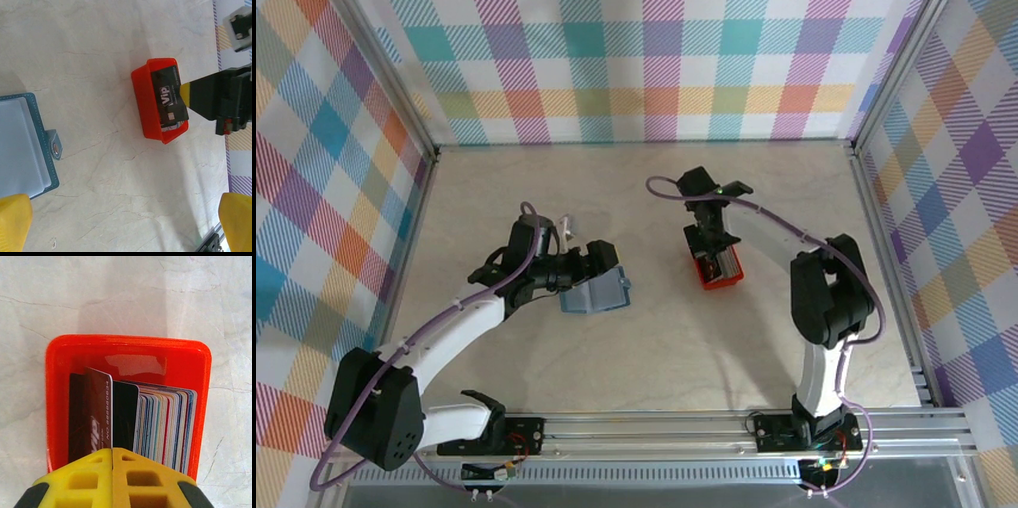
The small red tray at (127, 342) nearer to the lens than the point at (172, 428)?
No
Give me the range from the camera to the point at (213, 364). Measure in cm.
17.2
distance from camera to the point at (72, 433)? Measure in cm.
13.7
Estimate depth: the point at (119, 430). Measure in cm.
11.6
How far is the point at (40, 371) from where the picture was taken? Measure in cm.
14.4
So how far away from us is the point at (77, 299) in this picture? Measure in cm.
14.0
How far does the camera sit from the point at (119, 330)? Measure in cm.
15.1
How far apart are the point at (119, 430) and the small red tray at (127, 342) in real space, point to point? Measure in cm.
6.5
